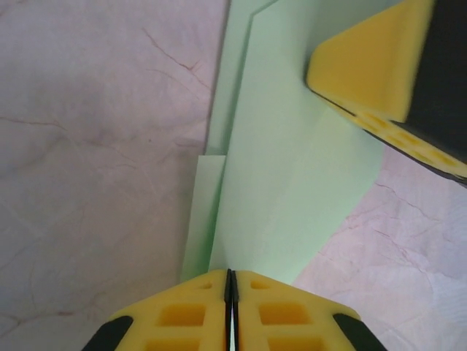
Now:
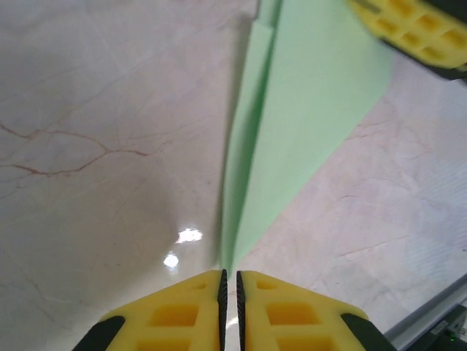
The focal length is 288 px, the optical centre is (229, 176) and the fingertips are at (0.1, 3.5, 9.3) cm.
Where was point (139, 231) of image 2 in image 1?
out of view
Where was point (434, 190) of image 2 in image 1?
[449, 259]
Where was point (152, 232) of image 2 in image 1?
out of view
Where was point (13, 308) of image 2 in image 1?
out of view
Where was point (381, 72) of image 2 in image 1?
[372, 157]
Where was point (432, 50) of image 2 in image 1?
[422, 155]
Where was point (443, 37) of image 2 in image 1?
[429, 152]
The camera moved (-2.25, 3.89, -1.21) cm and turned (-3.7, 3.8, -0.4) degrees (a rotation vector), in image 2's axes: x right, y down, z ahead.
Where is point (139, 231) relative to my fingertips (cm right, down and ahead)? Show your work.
Match in image 1: out of view, so can't triangulate
Depth by eye ~ 9.3 cm
Right of the camera = (x - centre x) * depth / focal length = (139 - 229) * 9.3 / 288 = -2.9 cm
Down from the camera = (y - centre y) * depth / focal length = (231 - 176) * 9.3 / 288 = 1.8 cm
From the fingertips = (right, down, depth) - fingertips = (-2.9, 1.8, 9.3) - (0.1, 3.5, 9.3) = (-3.0, -1.7, 0.0) cm
Between the fingers? maybe
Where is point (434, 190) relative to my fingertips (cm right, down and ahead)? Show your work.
Match in image 1: (449, 259)
Lens distortion: small
Without the rotation = (449, 259) rotated by (3.7, -3.8, 0.4) degrees = (417, 237)
Disparity in y = 237 - 190 = 47 px
Pixels from centre = 237 - 176 = 61 px
Depth = (focal length * move down - pixels from centre * move ahead) / disparity = (288 * 3.89 - 61 * (-1.21)) / 47 = (1120.32 - (-73.81)) / 47 = 1194.13 / 47 = 25.4 cm
Right of the camera ~ 18.4 cm
Down from the camera ~ 1.3 cm
From the fingertips = (right, down, depth) - fingertips = (18.4, 1.3, 25.4) - (0.1, 3.5, 9.3) = (18.3, -2.2, 16.1) cm
Between the fingers? no
